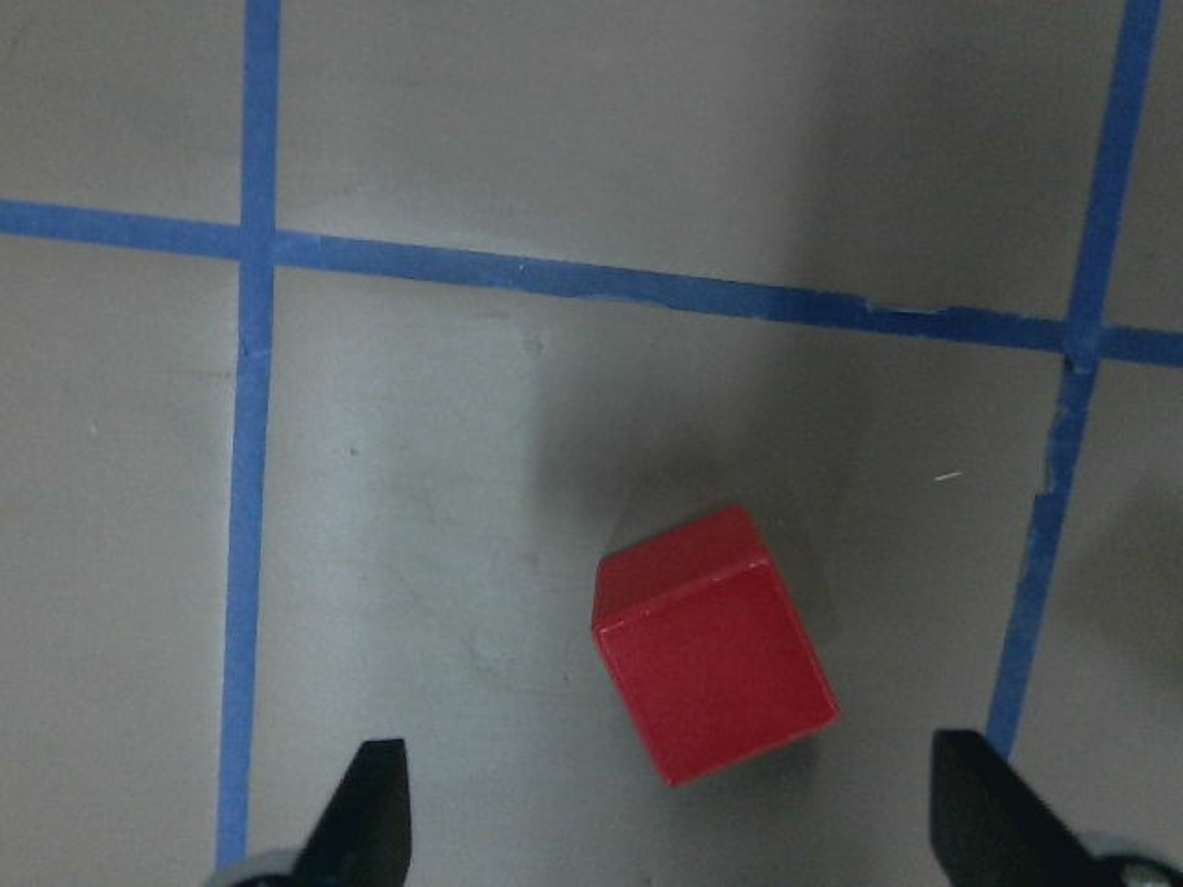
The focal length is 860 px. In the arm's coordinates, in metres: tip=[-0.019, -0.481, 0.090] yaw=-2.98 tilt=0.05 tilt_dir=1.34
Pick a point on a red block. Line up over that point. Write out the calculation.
Red block: pixel (708, 655)
Where the gripper would land: (652, 646)
Gap right in the picture ≈ 0.014 m
Gap up in the picture ≈ -0.002 m
Picture right, in the arm's axes = (cos(yaw), sin(yaw)) = (cos(-2.98), sin(-2.98)) = (-0.987, -0.161)
Picture up, in the arm's axes = (-sin(yaw), cos(yaw)) = (0.161, -0.987)
Move = gap right × picture right + gap up × picture up = 0.014 × (-0.987, -0.161) + (-0.002) × (0.161, -0.987) = (-0.014, 0.000) m
Goal = tip + move = (-0.019, -0.481) + (-0.014, 0.000) = (-0.033, -0.481) m
Length of the move = √((-0.014)² + 0.000²) = 0.014 m
Lined up before the move (within 0.02 m)? 0.014 < 0.02, so yes
